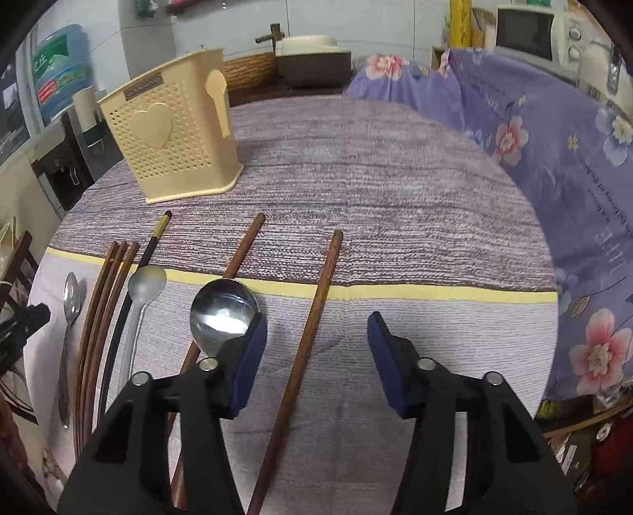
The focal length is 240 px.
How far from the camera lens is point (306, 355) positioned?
128mm

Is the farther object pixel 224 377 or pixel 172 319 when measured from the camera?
pixel 172 319

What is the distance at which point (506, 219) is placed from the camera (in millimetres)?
191

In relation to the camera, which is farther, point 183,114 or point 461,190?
point 461,190

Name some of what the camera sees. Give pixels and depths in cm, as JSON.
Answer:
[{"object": "small spoon", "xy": [222, 313], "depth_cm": 12.7}]

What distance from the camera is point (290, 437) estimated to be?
0.10 metres

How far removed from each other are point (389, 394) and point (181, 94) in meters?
0.26

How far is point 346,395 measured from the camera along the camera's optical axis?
0.11 m

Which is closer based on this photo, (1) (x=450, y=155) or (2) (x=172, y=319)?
(2) (x=172, y=319)

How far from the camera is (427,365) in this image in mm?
73

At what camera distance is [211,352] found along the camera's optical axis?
0.400ft

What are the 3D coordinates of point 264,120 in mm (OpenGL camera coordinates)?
(-100, 256, -404)

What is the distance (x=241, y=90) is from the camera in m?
0.66

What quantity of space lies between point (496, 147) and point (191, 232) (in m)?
0.75

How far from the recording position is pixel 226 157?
9.07 inches

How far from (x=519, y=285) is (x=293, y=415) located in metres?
0.18

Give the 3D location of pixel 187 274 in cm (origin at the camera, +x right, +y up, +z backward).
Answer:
(-10.3, -1.5, -17.4)

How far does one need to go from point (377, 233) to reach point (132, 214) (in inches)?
11.48
